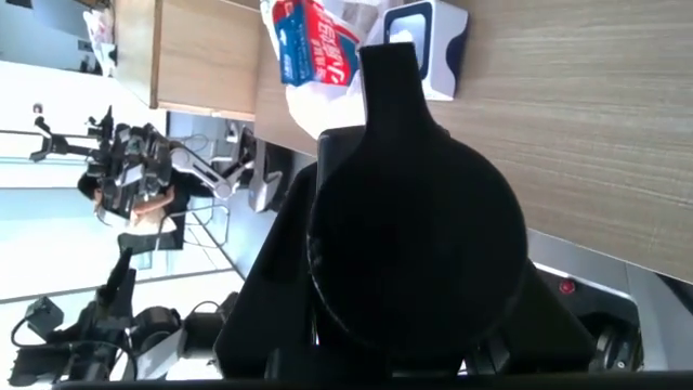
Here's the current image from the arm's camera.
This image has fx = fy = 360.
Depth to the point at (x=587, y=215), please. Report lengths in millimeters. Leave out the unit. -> 336
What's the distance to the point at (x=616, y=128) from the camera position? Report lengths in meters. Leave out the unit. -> 0.318
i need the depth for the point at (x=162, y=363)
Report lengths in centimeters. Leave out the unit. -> 60.8
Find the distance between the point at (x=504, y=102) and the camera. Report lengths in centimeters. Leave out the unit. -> 40.5
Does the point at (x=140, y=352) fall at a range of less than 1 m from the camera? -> Yep.
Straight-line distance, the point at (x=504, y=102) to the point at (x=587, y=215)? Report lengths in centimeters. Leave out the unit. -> 15.1
